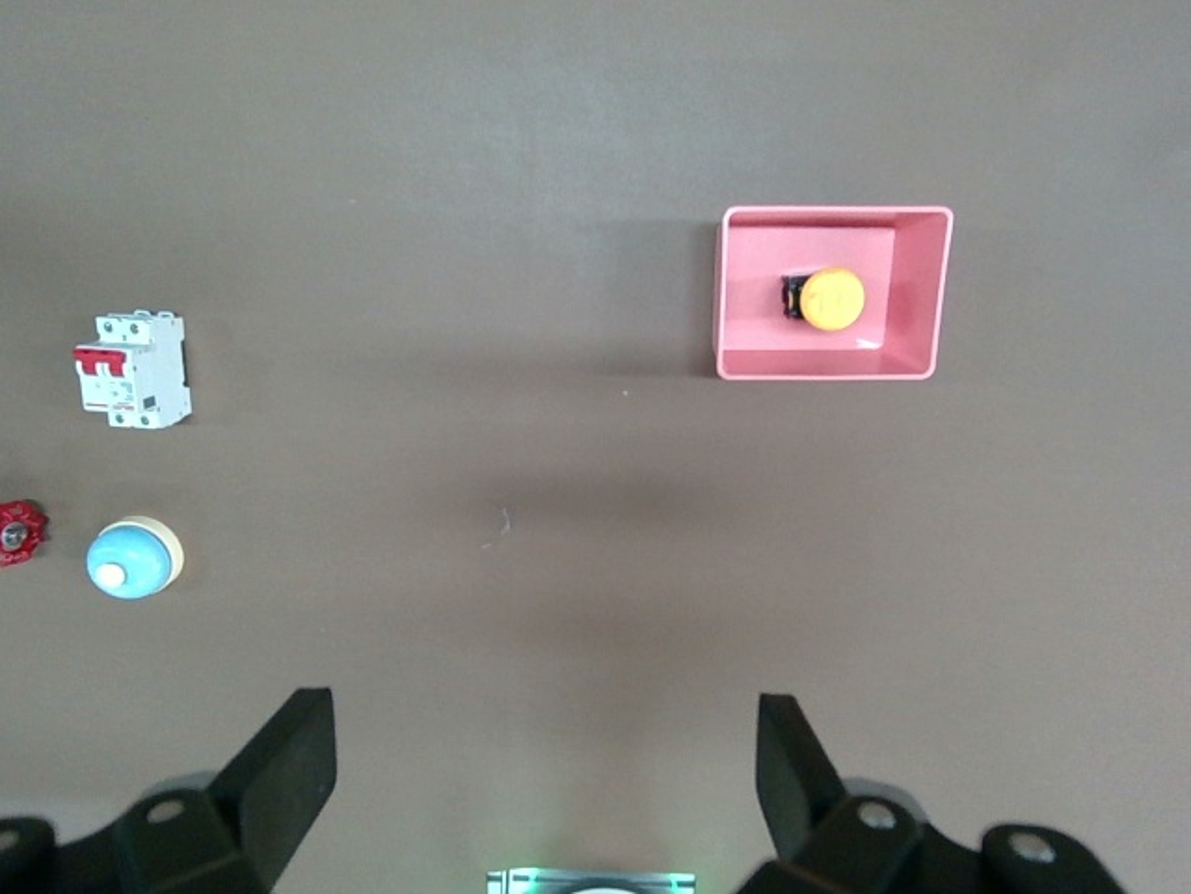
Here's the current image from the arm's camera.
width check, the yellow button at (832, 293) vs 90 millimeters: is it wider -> nope
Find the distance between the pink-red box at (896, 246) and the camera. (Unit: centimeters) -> That's 51.0 centimeters.
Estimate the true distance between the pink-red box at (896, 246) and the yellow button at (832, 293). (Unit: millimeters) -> approx 105 millimeters
